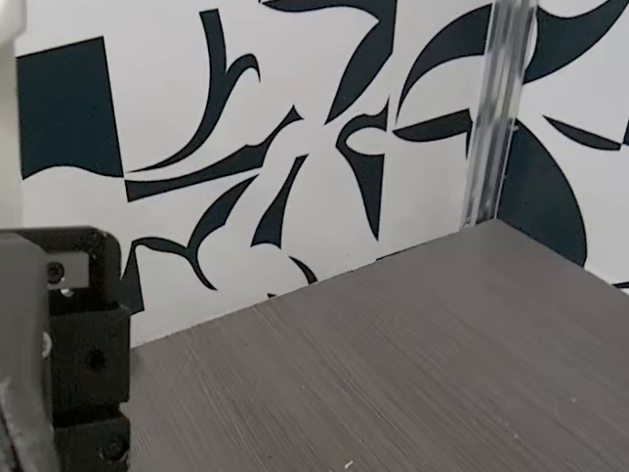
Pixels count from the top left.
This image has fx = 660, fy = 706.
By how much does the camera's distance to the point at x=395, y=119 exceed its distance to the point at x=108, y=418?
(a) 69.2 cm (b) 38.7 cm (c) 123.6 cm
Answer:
a
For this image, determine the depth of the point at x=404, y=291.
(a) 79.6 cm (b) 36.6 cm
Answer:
a
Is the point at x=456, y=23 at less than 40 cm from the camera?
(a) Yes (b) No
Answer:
b
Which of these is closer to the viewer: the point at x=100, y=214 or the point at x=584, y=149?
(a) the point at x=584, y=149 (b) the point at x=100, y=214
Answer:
b
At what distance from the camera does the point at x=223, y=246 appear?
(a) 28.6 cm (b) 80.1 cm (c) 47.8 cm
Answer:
b
